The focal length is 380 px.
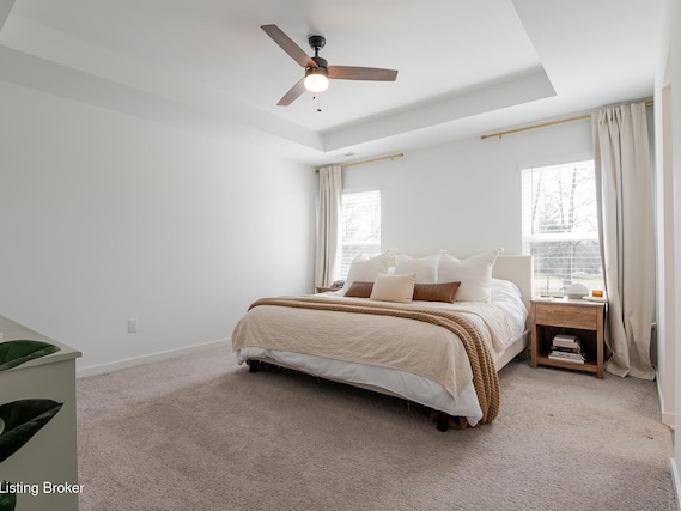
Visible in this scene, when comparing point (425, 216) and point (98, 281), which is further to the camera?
point (425, 216)

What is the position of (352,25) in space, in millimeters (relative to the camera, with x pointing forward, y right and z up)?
(2729, 84, 1659)

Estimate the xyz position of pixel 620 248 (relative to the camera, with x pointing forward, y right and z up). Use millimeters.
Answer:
(3467, 2525, 66)

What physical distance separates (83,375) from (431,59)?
13.4 ft

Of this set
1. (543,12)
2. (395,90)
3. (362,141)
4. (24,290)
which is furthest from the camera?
(362,141)

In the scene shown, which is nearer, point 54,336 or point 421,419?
point 421,419

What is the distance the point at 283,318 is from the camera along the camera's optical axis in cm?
310

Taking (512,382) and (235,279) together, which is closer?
(512,382)

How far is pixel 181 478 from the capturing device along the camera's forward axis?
5.98 feet

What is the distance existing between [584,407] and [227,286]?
3.72m

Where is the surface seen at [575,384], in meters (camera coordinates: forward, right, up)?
(3.15, 1.93, -1.06)

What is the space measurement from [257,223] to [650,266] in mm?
4165

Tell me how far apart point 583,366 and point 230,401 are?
9.98ft

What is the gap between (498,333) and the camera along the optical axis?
2.85 metres

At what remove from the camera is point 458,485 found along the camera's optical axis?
5.80 ft

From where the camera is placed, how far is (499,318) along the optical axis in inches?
120

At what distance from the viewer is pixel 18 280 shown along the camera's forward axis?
3005 millimetres

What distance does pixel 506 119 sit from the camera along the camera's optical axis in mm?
3940

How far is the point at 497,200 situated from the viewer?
14.0 feet

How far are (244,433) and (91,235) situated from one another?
244 cm

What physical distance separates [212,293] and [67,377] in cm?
352

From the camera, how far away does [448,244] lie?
15.2 ft

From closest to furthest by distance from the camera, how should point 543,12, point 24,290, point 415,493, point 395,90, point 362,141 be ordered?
point 415,493 < point 543,12 < point 24,290 < point 395,90 < point 362,141
